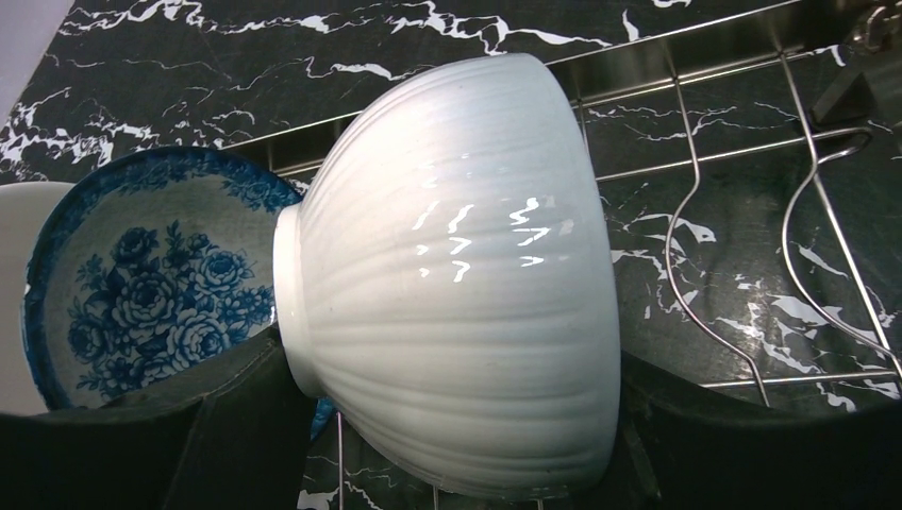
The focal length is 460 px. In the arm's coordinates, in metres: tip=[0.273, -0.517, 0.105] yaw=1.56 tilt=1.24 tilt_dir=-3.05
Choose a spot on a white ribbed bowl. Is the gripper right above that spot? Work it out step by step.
White ribbed bowl: at (456, 277)
Spot straight below the gripper: (435, 314)
Error right in the picture ≈ 0.026 m
Error up in the picture ≈ -0.012 m (measured parallel to the ground, though from here the point appears above the landing spot)
Picture right, in the arm's axes = (cos(yaw), sin(yaw)) = (cos(1.56), sin(1.56)) = (0.011, 1.000)
Picture up, in the arm's axes = (-sin(yaw), cos(yaw)) = (-1.000, 0.011)
Move = error right · picture right + error up · picture up = 0.026 · (0.011, 1.000) + (-0.012) · (-1.000, 0.011) = (0.012, 0.026) m
New position = tip + move = (0.273, -0.517) + (0.012, 0.026) = (0.285, -0.491) m
Length of the move = √(0.012² + 0.026²) = 0.029 m
Lined up (within 0.02 m)? 0.029 ≥ 0.02, so no
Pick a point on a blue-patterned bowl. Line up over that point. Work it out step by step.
Blue-patterned bowl: at (149, 286)
Spot straight below the gripper: (435, 314)
Error right in the picture ≈ -0.118 m
Error up in the picture ≈ 0.018 m
Picture right, in the arm's axes = (cos(yaw), sin(yaw)) = (cos(1.56), sin(1.56)) = (0.011, 1.000)
Picture up, in the arm's axes = (-sin(yaw), cos(yaw)) = (-1.000, 0.011)
Move = error right · picture right + error up · picture up = -0.118 · (0.011, 1.000) + 0.018 · (-1.000, 0.011) = (-0.019, -0.118) m
New position = tip + move = (0.273, -0.517) + (-0.019, -0.118) = (0.254, -0.635) m
Length of the move = √((-0.019)² + (-0.118)²) = 0.120 m
Lined up to begin with (within 0.02 m)? 0.120 ≥ 0.02, so no
